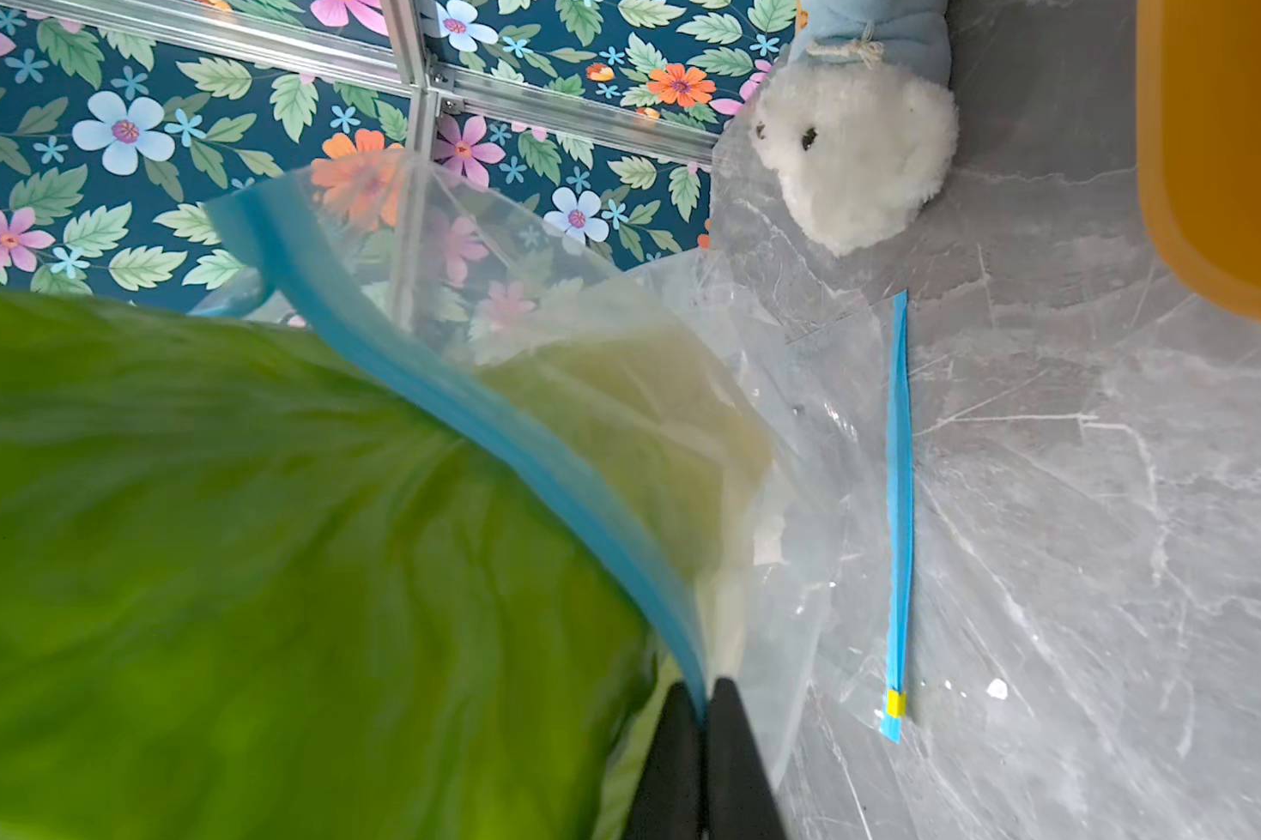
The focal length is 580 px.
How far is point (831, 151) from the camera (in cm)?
34.0
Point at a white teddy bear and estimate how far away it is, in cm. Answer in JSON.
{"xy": [852, 114], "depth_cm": 32.8}
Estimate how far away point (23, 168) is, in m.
0.631
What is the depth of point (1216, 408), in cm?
21.9
